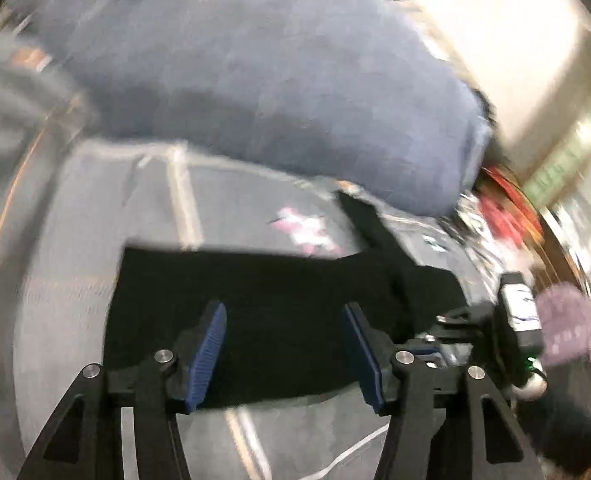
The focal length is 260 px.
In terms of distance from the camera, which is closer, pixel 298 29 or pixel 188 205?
pixel 188 205

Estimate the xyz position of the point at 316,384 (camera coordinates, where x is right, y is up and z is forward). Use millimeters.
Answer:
(20, -130, 207)

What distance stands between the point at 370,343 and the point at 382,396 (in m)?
0.023

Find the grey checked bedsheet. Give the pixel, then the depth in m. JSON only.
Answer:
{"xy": [77, 266], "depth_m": 0.168}

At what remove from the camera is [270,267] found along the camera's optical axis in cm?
25.9

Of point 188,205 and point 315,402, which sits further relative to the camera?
point 188,205

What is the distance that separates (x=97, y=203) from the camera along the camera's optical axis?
21.6 centimetres

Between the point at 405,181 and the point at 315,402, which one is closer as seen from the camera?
the point at 315,402

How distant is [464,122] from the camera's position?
2.012 feet

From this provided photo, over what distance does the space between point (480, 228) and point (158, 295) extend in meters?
0.970

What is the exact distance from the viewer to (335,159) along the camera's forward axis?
1.642 feet

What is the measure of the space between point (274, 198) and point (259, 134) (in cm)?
12.4

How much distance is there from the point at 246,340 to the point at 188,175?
22.9 centimetres

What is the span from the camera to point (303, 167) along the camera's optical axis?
48.9 cm

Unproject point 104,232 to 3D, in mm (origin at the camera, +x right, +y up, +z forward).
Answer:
(-186, 9, 203)

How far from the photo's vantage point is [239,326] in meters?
0.202

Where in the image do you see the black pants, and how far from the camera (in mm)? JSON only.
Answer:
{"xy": [282, 307], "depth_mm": 232}

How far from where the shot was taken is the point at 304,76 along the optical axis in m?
0.368

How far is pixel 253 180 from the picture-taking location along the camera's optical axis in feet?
1.249

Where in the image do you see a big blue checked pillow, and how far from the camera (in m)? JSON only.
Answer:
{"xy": [286, 77], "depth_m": 0.356}
